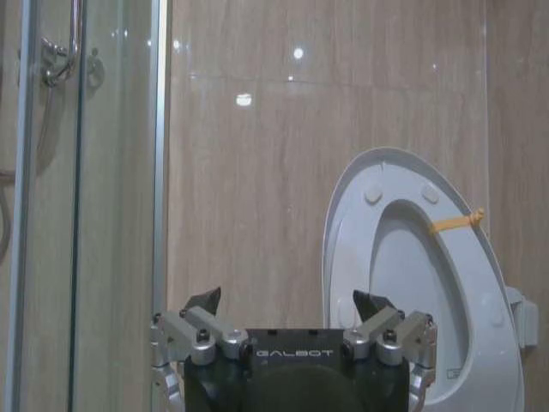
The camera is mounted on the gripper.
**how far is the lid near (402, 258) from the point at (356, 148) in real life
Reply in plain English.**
It comes to 34.6 cm.

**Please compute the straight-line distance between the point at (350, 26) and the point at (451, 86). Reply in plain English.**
~36.5 cm

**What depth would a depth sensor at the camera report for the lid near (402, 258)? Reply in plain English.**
I'd estimate 60.7 cm.

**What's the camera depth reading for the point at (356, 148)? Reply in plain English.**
Its depth is about 87.1 cm.

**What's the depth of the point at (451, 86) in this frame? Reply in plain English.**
Approximately 91.0 cm.

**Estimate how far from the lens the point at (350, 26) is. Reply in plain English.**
I'd estimate 91.2 cm.

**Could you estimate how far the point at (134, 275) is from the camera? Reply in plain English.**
Somewhere near 70.0 cm.

